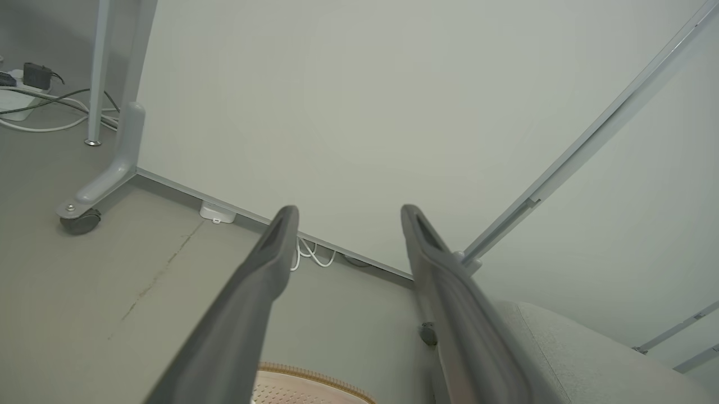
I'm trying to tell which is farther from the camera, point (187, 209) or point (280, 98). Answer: Point (187, 209).
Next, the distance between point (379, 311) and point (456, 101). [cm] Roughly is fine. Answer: 62cm.
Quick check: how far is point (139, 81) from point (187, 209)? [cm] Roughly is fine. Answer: 34cm.
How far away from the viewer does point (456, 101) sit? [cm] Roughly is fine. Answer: 62cm.
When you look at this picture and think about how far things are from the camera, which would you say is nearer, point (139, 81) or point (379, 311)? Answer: Point (139, 81).
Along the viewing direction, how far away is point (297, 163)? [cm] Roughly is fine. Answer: 68cm.
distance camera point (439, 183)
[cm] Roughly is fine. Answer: 73cm.
